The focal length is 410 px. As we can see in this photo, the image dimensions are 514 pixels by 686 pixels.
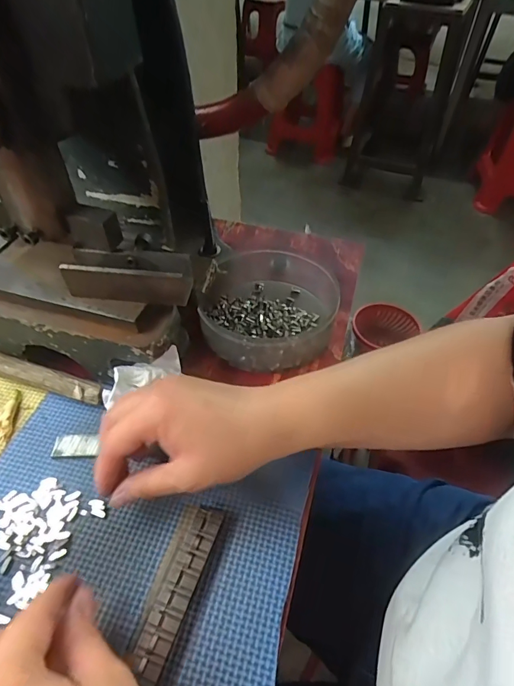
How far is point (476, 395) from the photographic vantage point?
29.3 cm

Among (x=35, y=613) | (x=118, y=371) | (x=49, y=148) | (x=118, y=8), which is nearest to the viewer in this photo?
(x=35, y=613)

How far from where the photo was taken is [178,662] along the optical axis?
0.230m

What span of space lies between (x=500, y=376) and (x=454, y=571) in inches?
5.62

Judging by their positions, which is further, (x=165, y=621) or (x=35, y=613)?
(x=165, y=621)

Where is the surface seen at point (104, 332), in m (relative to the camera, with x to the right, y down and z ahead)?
(-0.116, -0.008, 0.316)

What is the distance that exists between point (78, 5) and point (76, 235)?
0.151m

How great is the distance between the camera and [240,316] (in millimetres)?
426

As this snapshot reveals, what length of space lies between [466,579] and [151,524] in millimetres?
217

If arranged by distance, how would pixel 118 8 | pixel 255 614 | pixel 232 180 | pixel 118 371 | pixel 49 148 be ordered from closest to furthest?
pixel 118 8 → pixel 255 614 → pixel 49 148 → pixel 118 371 → pixel 232 180

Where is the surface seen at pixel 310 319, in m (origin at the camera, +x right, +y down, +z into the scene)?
(0.056, -0.024, 0.424)

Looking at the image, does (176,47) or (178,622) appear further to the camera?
(176,47)

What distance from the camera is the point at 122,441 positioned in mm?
247

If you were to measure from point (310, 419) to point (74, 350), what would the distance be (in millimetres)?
201

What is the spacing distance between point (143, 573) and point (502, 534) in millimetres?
212

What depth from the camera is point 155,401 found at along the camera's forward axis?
0.796 ft

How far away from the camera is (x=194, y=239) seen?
0.476m

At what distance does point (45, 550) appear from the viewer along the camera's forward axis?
27.0 centimetres

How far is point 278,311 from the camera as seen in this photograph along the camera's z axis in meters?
0.433

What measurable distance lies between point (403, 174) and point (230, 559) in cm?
233.7

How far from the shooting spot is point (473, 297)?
3.431 ft

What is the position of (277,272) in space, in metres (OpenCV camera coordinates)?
(0.023, -0.081, 0.470)

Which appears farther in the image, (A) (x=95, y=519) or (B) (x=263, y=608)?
(A) (x=95, y=519)
